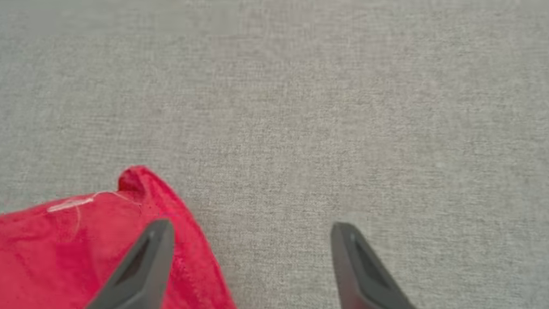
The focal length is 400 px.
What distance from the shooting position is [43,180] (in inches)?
8.12

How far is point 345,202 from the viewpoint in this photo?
19.4 cm

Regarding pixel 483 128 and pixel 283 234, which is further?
pixel 483 128

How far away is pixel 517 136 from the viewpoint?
212 mm

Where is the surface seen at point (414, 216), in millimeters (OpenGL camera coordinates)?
(65, -29, -190)

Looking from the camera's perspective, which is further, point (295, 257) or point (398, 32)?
point (398, 32)

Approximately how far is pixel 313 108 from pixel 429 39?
0.086 m

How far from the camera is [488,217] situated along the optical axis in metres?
0.189

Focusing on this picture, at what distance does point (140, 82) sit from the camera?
0.790ft

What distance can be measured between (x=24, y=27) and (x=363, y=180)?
0.259 metres

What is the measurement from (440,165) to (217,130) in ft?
0.377

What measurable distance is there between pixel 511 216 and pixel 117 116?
209mm

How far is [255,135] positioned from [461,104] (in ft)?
0.362

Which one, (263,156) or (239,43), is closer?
(263,156)

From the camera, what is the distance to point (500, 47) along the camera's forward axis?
0.247 metres

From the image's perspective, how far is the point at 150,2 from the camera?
0.287 m

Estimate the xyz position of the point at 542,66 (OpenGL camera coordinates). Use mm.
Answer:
(148, 48, -238)

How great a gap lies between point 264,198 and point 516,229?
0.115m

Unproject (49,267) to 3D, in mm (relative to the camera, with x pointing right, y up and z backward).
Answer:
(-106, -53, -176)

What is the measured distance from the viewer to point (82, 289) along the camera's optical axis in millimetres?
166

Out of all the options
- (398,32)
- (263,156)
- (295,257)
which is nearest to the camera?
(295,257)

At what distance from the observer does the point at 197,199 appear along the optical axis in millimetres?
197

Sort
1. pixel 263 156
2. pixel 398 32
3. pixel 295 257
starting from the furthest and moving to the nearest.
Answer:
1. pixel 398 32
2. pixel 263 156
3. pixel 295 257
